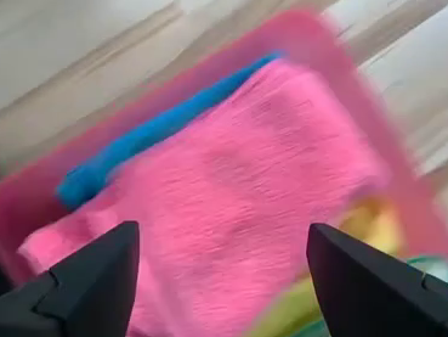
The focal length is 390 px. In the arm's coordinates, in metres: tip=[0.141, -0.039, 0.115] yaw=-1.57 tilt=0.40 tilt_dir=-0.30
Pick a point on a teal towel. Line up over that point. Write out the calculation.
Teal towel: pixel (157, 134)
Going straight down, the gripper lands at: (200, 222)
Gap right in the picture ≈ -0.019 m
Gap up in the picture ≈ 0.043 m
Picture right, in the arm's axes = (cos(yaw), sin(yaw)) = (cos(-1.57), sin(-1.57)) = (0.001, -1.000)
Picture up, in the arm's axes = (-sin(yaw), cos(yaw)) = (1.000, 0.001)
Move = gap right · picture right + gap up · picture up = -0.019 · (0.001, -1.000) + 0.043 · (1.000, 0.001) = (0.043, 0.019) m
Goal = tip + move = (0.141, -0.039) + (0.043, 0.019) = (0.184, -0.020) m
Length of the move = √(0.043² + 0.019²) = 0.047 m
Lined up before moving (within 0.02 m)? 0.047 ≥ 0.02, so no
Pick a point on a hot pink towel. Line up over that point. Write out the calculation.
Hot pink towel: pixel (254, 195)
Going straight down, the gripper lands at: (200, 222)
Gap right in the picture ≈ 0.025 m
Gap up in the picture ≈ 0.012 m
Picture right, in the arm's axes = (cos(yaw), sin(yaw)) = (cos(-1.57), sin(-1.57)) = (0.001, -1.000)
Picture up, in the arm's axes = (-sin(yaw), cos(yaw)) = (1.000, 0.001)
Move = gap right · picture right + gap up · picture up = 0.025 · (0.001, -1.000) + 0.012 · (1.000, 0.001) = (0.012, -0.025) m
Goal = tip + move = (0.141, -0.039) + (0.012, -0.025) = (0.153, -0.064) m
Length of the move = √(0.012² + (-0.025)²) = 0.028 m
Lined up before moving (within 0.02 m)? 0.028 ≥ 0.02, so no
